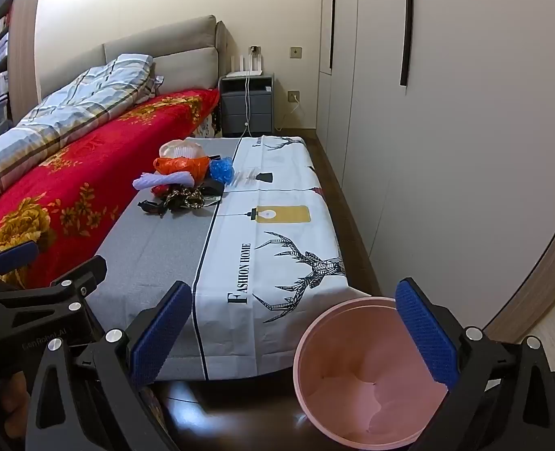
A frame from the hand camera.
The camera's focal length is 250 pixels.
Is point (144, 366) less than 10cm away from where the picture was taken? (yes/no)
Yes.
Does the camera see point (137, 145) from a shorter distance than point (298, 13)? (yes/no)
Yes.
how far past point (189, 225) is point (175, 32), depth-wise
Report lengths in cm. Tell me briefly.
Just about 65.2cm.
Where along the depth axis is point (388, 186), counting from the camera, in cm? Answer in a sentence.
I'd say 60.8cm.
For the log: distance between point (298, 13) and point (115, 309), in cm? Tell me briefly.
Approximately 192.1cm.
